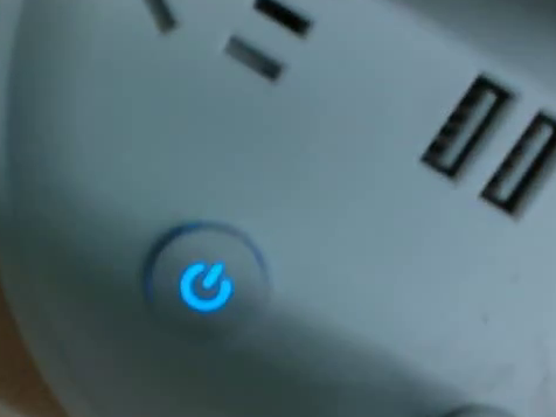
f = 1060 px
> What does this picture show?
It shows a blurry close-up of a pale, curved device panel with a glowing blue power symbol, two rectangular USB-style ports and a few dark slots or marks.
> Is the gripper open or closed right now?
The gripper's jaws can't be made out clearly, so I can't tell whether it is open or closed.
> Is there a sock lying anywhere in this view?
No, there isn't.
> What is the distance between the camera and pixel (351, 237)? Answer in a sentence.
Pixel (351, 237) has a depth from the camera of 0.139m.
> Determine the distance from pixel (532, 188) to the blue button at pixel (206, 285). Answer in a sentence.
The distance of pixel (532, 188) from the blue button at pixel (206, 285) is about 0.043m.
> For the log: distance between pixel (155, 182) and pixel (389, 220)? Answer in a sentence.
Between pixel (155, 182) and pixel (389, 220), the distance is 0.030m.
